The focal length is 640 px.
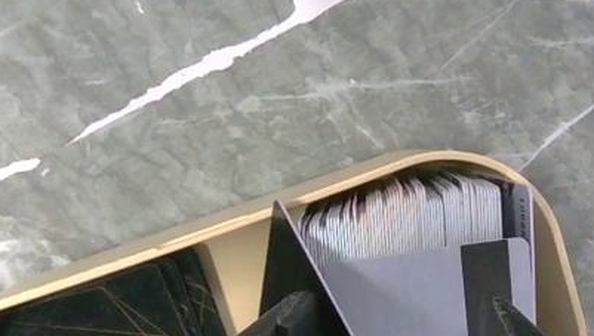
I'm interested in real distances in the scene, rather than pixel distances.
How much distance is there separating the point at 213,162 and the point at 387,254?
8.3 cm

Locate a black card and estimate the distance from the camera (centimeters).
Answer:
(86,328), 20.4 centimeters

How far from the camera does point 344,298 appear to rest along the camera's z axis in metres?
0.154

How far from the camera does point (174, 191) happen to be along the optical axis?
0.219m

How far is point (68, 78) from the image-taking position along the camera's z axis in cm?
21.5

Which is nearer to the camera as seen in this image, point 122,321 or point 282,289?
point 282,289

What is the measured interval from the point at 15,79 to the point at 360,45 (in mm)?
105

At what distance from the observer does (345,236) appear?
0.509 ft

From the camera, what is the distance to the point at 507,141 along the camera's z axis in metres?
0.221

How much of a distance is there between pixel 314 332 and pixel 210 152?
0.303 ft

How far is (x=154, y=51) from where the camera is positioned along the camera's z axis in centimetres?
21.5

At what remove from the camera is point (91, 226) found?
0.219m

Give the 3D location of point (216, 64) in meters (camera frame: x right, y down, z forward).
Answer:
(-0.024, -0.032, 0.216)

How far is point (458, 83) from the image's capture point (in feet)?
0.719

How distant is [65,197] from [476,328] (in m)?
0.135

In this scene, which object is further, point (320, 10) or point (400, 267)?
point (320, 10)

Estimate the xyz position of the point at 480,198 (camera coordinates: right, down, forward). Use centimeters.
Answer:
(4.5, 0.7, 15.5)
